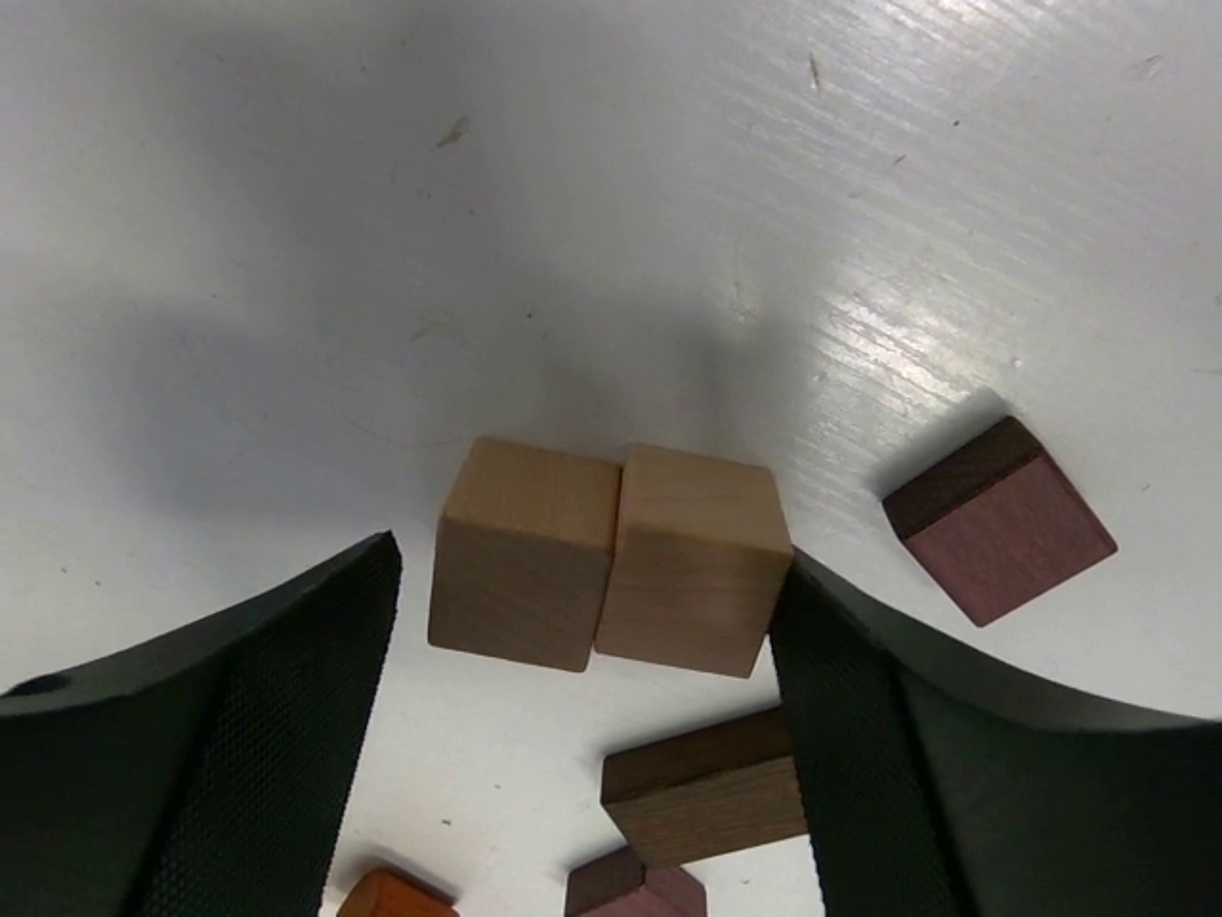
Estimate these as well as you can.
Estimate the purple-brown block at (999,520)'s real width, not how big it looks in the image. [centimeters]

2.9 centimeters

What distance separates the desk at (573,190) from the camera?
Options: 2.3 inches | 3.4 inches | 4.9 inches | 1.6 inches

4.9 inches

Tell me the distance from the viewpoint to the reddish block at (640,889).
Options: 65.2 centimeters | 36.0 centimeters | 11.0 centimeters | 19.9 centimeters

19.9 centimeters

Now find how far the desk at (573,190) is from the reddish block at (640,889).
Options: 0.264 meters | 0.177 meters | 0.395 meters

0.177 meters

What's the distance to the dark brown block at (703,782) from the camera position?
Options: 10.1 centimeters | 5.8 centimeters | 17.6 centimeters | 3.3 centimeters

17.6 centimeters

